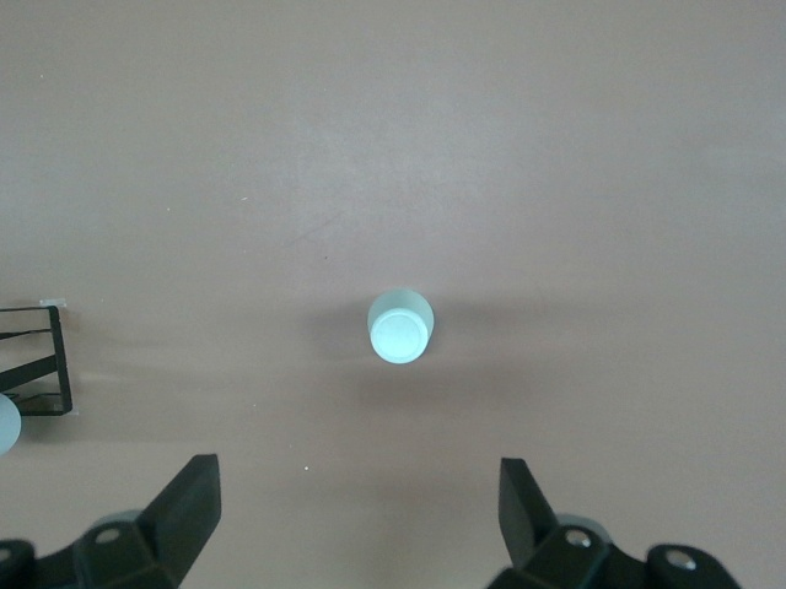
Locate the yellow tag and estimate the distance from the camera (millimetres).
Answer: I'd need a view that shows the yellow tag, and this one doesn't.
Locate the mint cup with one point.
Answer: (402, 324)
